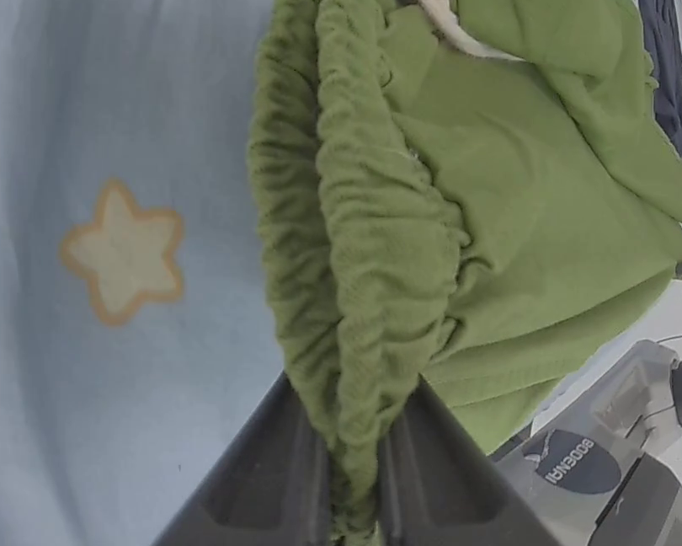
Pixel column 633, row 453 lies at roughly 321 millimeters from the camera.
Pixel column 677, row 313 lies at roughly 724 millimeters from the camera.
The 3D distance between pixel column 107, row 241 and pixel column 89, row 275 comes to 10 millimeters.
